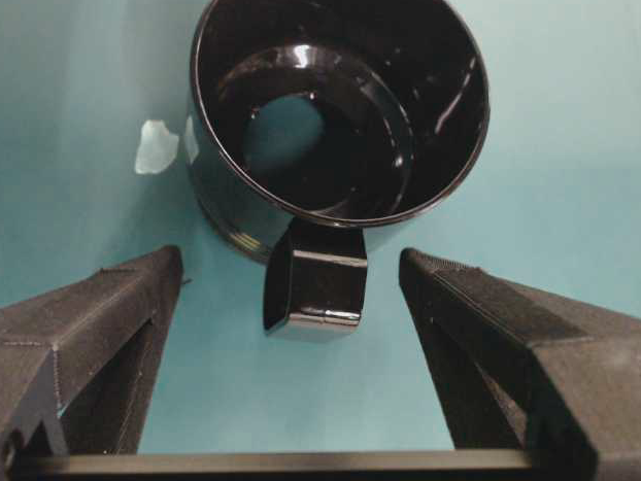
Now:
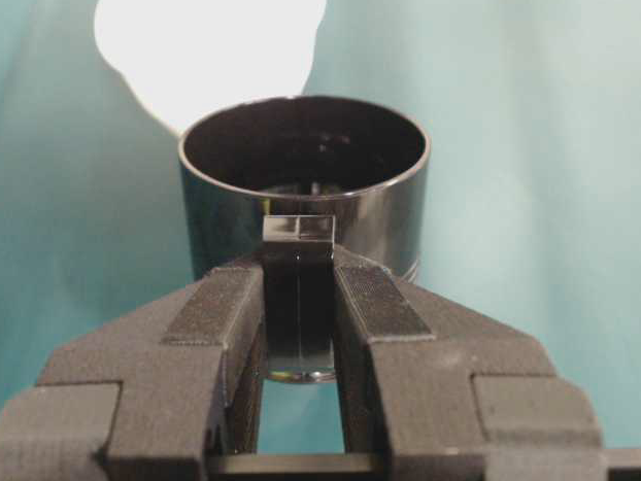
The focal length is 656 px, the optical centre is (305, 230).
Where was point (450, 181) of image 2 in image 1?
out of view
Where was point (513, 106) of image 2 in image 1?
out of view
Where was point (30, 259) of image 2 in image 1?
out of view
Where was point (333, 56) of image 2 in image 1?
out of view
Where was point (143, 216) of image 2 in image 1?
out of view
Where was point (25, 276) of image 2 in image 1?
out of view
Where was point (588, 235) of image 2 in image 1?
out of view
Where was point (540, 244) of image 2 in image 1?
out of view
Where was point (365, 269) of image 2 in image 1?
moved
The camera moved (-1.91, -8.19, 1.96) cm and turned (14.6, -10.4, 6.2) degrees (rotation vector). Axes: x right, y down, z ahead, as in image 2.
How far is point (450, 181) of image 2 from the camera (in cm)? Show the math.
In image 1: out of view, so can't triangulate
Estimated depth ≈ 27.1 cm
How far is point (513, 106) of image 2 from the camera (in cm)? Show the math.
In image 1: out of view, so can't triangulate
Estimated depth ≈ 29.0 cm
